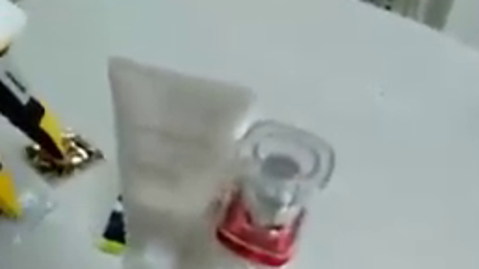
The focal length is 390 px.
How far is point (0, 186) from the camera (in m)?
0.289
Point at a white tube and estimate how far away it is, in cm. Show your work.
Position in the image: (168, 203)
Edge pixels: (118, 149), (233, 144)
Apparent size = √((233 - 118)² + (149 - 144)²) = 115 px
Real size ≈ 5.2 cm
Distance = focal length × real size / apparent size = 390 × 5.2 / 115 = 17.6 cm
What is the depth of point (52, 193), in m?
0.340
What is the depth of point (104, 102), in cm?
45.8
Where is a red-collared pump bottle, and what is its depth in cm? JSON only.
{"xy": [240, 243], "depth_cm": 16.5}
